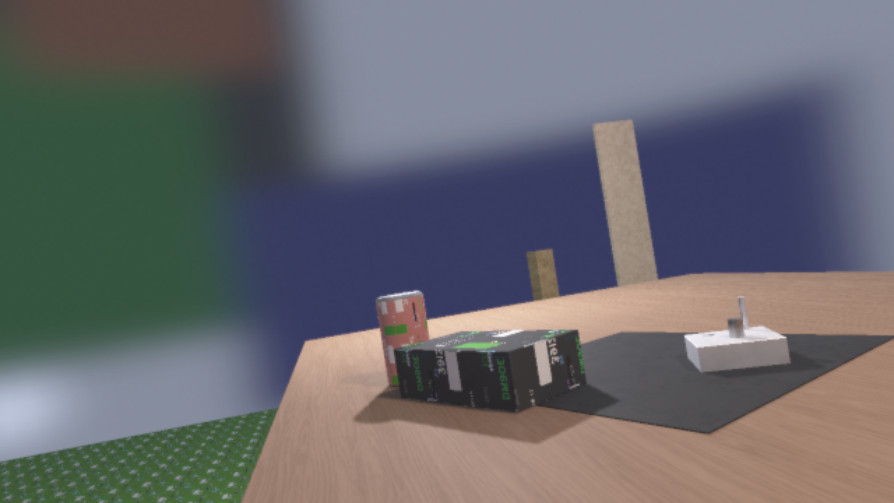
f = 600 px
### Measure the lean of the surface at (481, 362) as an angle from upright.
About 0°.

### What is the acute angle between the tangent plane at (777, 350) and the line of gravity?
About 0°.

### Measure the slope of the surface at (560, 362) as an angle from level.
About 90°.

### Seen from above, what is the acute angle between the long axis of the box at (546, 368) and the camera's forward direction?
About 41°.

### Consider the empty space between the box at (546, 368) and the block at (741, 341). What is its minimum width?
About 11.9 centimetres.

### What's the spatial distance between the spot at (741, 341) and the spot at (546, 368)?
About 20.5 centimetres.

